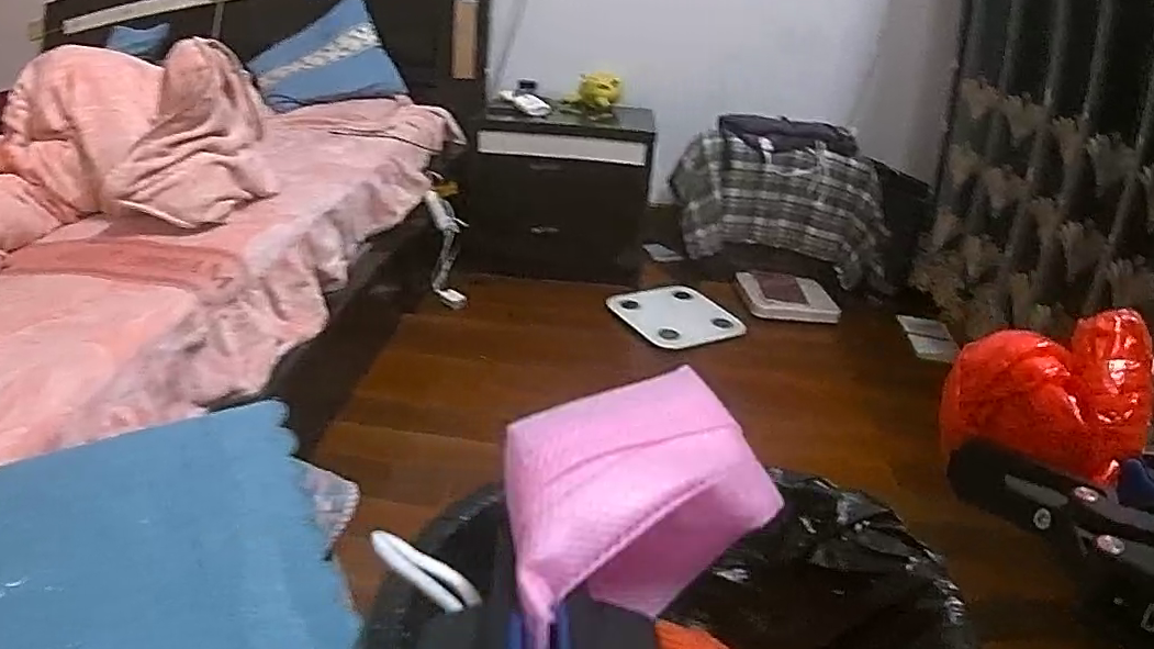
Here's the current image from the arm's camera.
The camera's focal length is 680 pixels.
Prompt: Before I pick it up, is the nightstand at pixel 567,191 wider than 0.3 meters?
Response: Yep.

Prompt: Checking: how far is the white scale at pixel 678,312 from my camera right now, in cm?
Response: That's 180.5 centimeters.

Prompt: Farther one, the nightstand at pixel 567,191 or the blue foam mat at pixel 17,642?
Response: The nightstand is deeper.

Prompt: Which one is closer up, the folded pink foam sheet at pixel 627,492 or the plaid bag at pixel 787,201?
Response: The folded pink foam sheet, I think.

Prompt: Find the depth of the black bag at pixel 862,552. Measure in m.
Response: Roughly 0.394 meters from the viewpoint.

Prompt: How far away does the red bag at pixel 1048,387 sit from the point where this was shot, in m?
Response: I'd estimate 0.139 meters.

